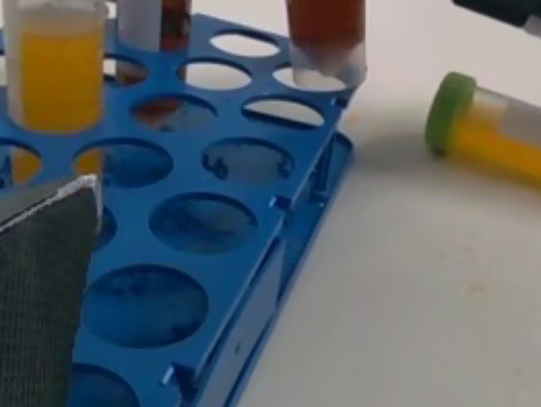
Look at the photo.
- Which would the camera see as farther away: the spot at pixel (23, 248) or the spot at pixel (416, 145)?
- The spot at pixel (416, 145).
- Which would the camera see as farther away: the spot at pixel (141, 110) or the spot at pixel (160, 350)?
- The spot at pixel (141, 110).
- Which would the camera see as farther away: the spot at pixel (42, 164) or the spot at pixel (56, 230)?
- The spot at pixel (42, 164).
